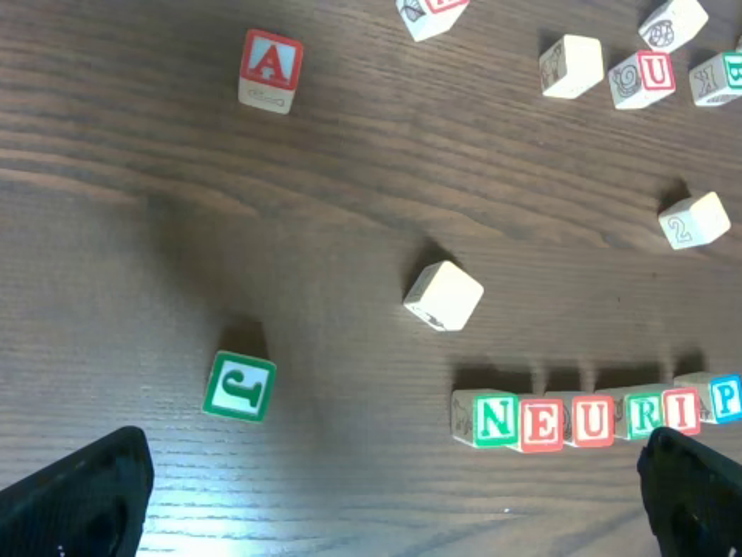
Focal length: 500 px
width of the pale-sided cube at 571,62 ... 42 mm
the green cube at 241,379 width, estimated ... 29 mm
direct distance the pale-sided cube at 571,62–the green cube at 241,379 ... 288 mm
